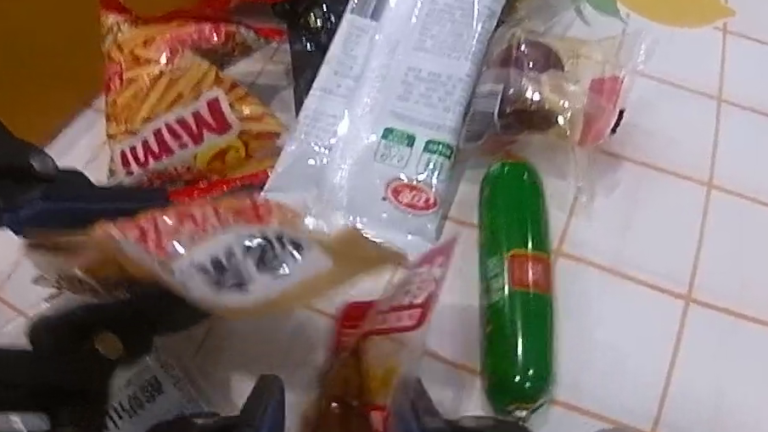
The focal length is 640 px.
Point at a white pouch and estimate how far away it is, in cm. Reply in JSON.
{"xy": [408, 67], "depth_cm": 20.9}
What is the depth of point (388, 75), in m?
0.210
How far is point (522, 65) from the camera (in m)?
0.208
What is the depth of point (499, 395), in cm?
17.1
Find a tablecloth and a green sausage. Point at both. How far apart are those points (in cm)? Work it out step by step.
Tablecloth: at (730, 177), depth ≈ 20.6 cm
Green sausage: at (513, 288), depth ≈ 17.8 cm
Gap in the image plane ≈ 10.4 cm
Depth gap = 20.6 − 17.8 = 2.8 cm
Straight-line distance = √(gap in the image plane² + depth gap²) = √(10.4² + 2.8²) = 10.8 cm
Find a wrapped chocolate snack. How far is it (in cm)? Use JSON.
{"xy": [544, 76], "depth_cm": 20.4}
